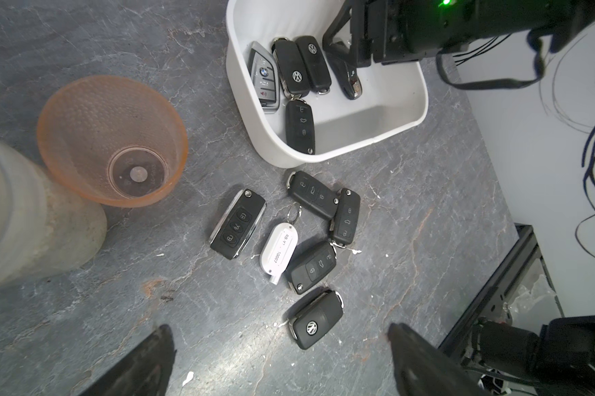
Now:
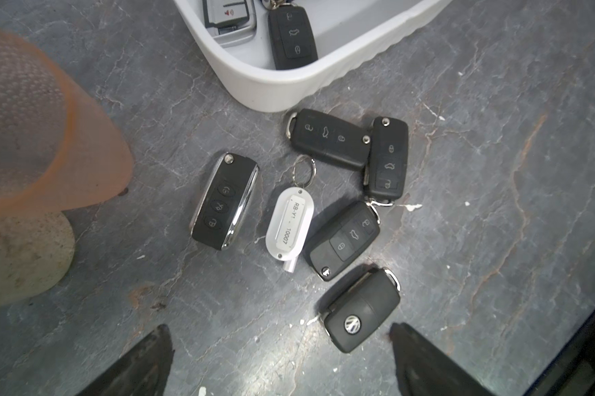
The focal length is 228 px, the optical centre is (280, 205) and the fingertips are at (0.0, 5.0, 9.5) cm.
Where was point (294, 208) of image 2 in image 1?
[285, 238]
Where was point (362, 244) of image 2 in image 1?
[324, 272]
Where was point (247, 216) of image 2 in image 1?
[250, 237]
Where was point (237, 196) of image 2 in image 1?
[250, 222]
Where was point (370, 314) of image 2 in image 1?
[324, 321]
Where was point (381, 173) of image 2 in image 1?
[342, 225]
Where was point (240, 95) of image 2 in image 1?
[262, 151]
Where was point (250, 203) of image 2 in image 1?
[255, 228]
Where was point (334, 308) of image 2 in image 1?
[300, 314]
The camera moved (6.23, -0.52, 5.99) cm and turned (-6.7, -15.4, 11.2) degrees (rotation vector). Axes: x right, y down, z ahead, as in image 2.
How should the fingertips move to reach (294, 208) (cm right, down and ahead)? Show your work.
Match in image 1: (285, 238)
Lens distortion: small
Without the rotation = (285, 238) rotated by (6.7, 15.4, -11.2) degrees = (352, 204)
Parallax in x = 352 - 294 = 58 px
Pixels from centre = 352 - 280 = 72 px
Depth = (focal length * move right - pixels from centre * move ahead) / parallax = (228 * 6.23 - 72 * 5.99) / 58 = (1420.44 - 431.28) / 58 = 989.16 / 58 = 17.1 cm
Right of the camera = (x - centre x) * depth / focal length = (294 - 280) * 17.1 / 228 = 1.1 cm
Down from the camera = (y - centre y) * depth / focal length = (208 - 205) * 17.1 / 228 = 0.2 cm
Offset = (right, down, depth) - fingertips = (1.1, 0.2, 17.1) - (0.0, 5.0, 9.5) = (1.1, -4.8, 7.6) cm
Between the fingers? no
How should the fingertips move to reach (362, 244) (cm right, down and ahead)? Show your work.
Match in image 1: (324, 272)
Lens distortion: small
Without the rotation = (324, 272) rotated by (6.7, 15.4, -11.2) degrees = (401, 232)
Parallax in x = 401 - 362 = 39 px
Pixels from centre = 401 - 280 = 121 px
Depth = (focal length * move right - pixels from centre * move ahead) / parallax = (228 * 6.23 - 121 * 5.99) / 39 = (1420.44 - 724.79) / 39 = 695.65 / 39 = 17.8 cm
Right of the camera = (x - centre x) * depth / focal length = (362 - 280) * 17.8 / 228 = 6.4 cm
Down from the camera = (y - centre y) * depth / focal length = (244 - 205) * 17.8 / 228 = 3.0 cm
Offset = (right, down, depth) - fingertips = (6.4, 3.0, 17.8) - (0.0, 5.0, 9.5) = (6.4, -2.0, 8.3) cm
Between the fingers? no
